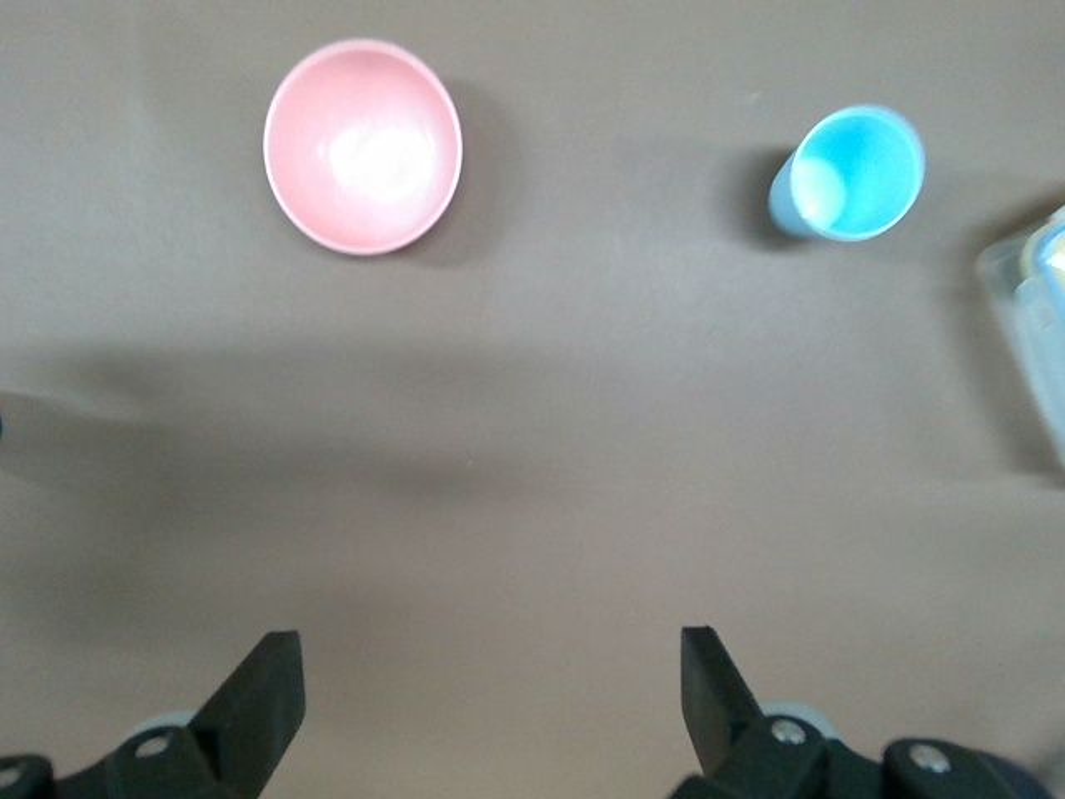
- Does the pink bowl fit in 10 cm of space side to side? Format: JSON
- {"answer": false}
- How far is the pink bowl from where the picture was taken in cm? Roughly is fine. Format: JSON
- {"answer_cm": 47}
